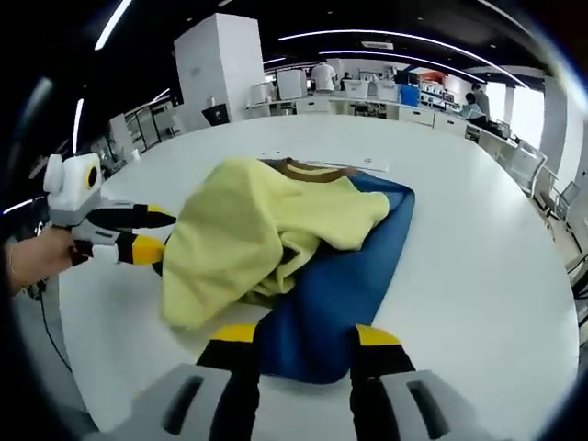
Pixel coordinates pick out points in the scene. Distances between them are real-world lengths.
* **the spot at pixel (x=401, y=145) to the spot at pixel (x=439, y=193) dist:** 239 mm.
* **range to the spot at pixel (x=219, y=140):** 642 mm.
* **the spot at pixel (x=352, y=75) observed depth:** 4239 mm.
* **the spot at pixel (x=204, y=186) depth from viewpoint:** 140 mm.
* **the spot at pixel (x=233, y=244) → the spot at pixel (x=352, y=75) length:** 6550 mm.
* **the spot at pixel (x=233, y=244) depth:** 135 mm.
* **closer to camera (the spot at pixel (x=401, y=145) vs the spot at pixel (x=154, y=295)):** The spot at pixel (x=154, y=295).
